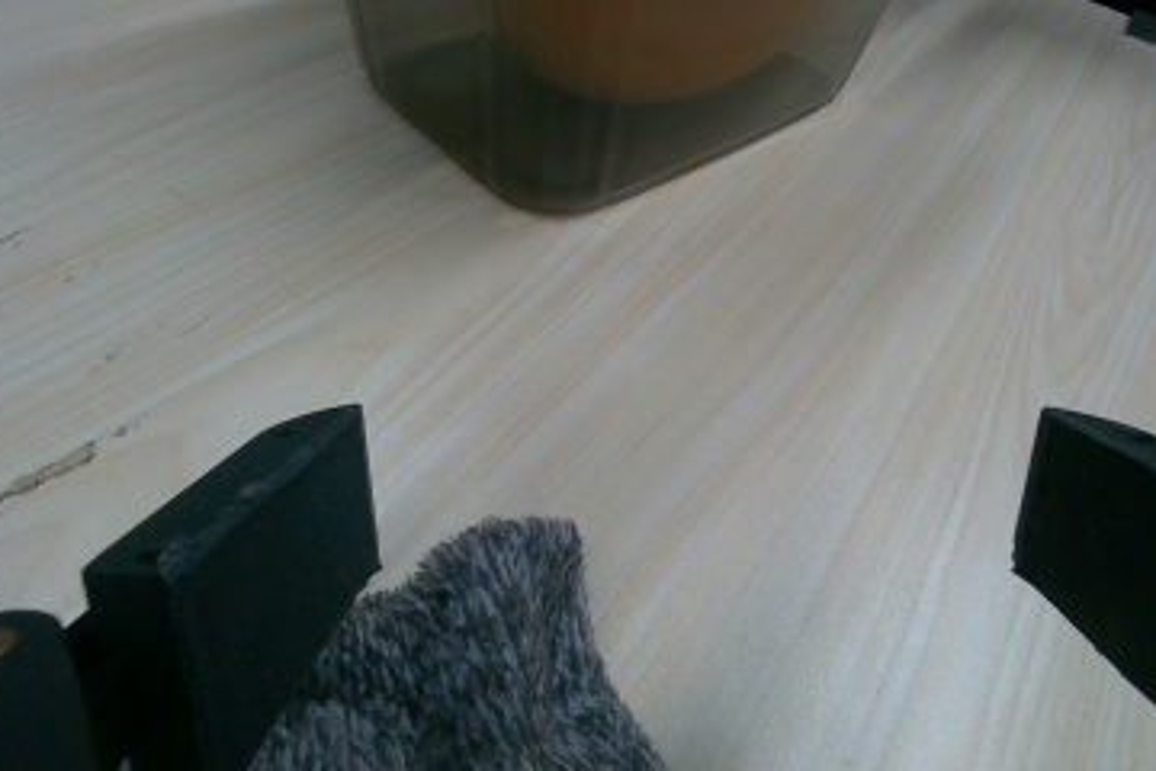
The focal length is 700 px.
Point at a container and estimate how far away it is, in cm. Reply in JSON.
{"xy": [579, 97], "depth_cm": 21.1}
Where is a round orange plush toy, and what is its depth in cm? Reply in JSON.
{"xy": [621, 49], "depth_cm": 20.2}
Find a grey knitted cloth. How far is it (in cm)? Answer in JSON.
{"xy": [454, 682], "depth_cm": 11.7}
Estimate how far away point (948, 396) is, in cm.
21.8
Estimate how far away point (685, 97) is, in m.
0.244
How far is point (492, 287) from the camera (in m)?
0.218
